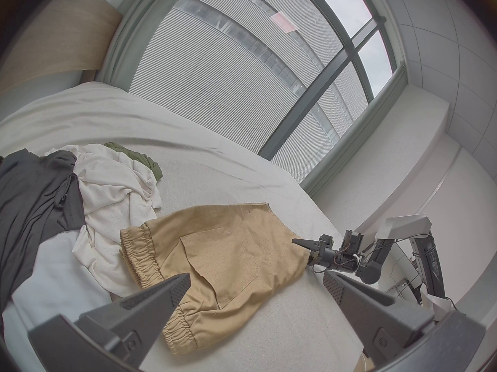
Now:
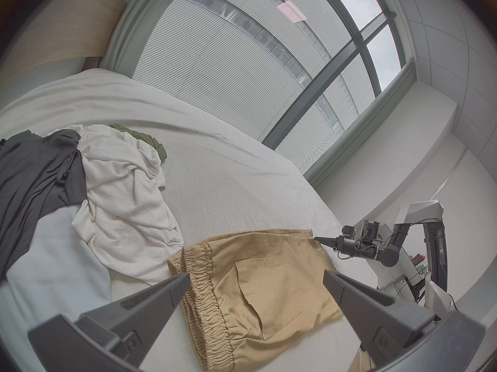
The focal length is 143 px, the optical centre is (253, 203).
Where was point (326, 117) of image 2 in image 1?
[321, 125]
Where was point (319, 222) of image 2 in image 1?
[316, 232]
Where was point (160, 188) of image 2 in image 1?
[155, 209]
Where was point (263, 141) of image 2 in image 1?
[259, 152]
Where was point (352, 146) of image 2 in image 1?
[347, 153]
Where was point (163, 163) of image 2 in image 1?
[159, 183]
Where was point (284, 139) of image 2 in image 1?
[280, 149]
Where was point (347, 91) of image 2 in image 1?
[340, 98]
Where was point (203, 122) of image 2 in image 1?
[199, 136]
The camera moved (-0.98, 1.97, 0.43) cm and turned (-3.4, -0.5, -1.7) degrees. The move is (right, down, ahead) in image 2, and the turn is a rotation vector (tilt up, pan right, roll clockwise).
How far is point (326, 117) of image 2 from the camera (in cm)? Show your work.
Match in image 1: (321, 125)
Lens distortion: too large to triangulate
Estimated depth: about 126.6 cm
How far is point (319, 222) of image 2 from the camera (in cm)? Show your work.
Match in image 1: (316, 232)
Lens distortion: small
Without the rotation = (316, 232) rotated by (3.4, 0.5, 1.7) degrees = (316, 225)
Parallax in x = 316 - 319 = -3 px, too small to triangulate
Estimated depth: about 67.8 cm
